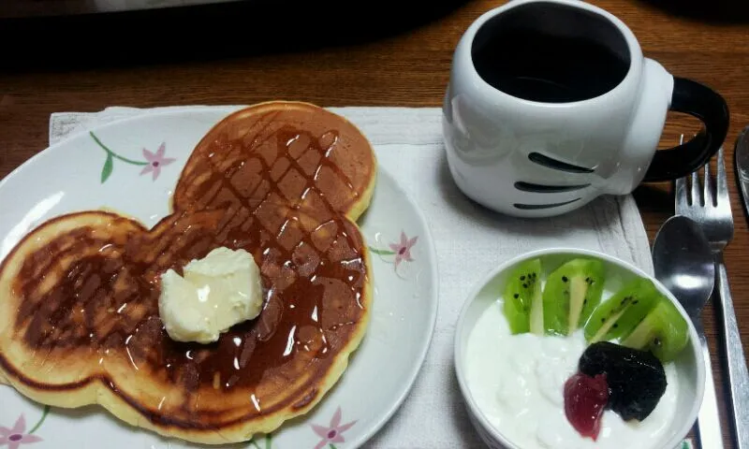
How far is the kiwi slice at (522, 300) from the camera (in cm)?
32.9
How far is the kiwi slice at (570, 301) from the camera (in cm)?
33.0
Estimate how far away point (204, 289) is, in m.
0.330
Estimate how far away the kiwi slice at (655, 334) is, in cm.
31.3
